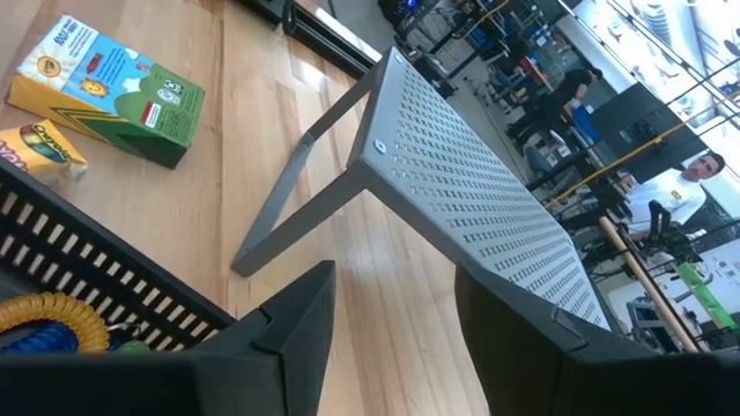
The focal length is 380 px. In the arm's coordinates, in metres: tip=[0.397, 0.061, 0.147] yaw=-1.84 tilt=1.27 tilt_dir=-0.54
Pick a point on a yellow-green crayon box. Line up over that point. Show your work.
Yellow-green crayon box: pixel (88, 84)
Going straight down, the gripper lands at: (178, 413)
Error right in the picture ≈ -0.129 m
Error up in the picture ≈ 0.154 m
Picture right, in the arm's axes = (cos(yaw), sin(yaw)) = (cos(-1.84), sin(-1.84)) = (-0.266, -0.964)
Picture up, in the arm's axes = (-sin(yaw), cos(yaw)) = (0.964, -0.266)
Move = error right × picture right + error up × picture up = -0.129 × (-0.266, -0.964) + 0.154 × (0.964, -0.266) = (0.183, 0.083) m
Goal = tip + move = (0.397, 0.061) + (0.183, 0.083) = (0.580, 0.144) m
Distance to move = √(0.183² + 0.083²) = 0.201 m
Lined up already (within 0.02 m)? 0.201 ≥ 0.02, so no
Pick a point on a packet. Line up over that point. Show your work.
Packet: pixel (37, 149)
Going straight down, the gripper lands at: (178, 413)
Error right in the picture ≈ -0.120 m
Error up in the picture ≈ 0.090 m
Picture right, in the arm's axes = (cos(yaw), sin(yaw)) = (cos(-1.84), sin(-1.84)) = (-0.266, -0.964)
Picture up, in the arm's axes = (-sin(yaw), cos(yaw)) = (0.964, -0.266)
Move = error right × picture right + error up × picture up = -0.120 × (-0.266, -0.964) + 0.090 × (0.964, -0.266) = (0.119, 0.092) m
Goal = tip + move = (0.397, 0.061) + (0.119, 0.092) = (0.516, 0.153) m
Distance to move = √(0.119² + 0.092²) = 0.150 m
Lined up already (within 0.02 m)? 0.150 ≥ 0.02, so no
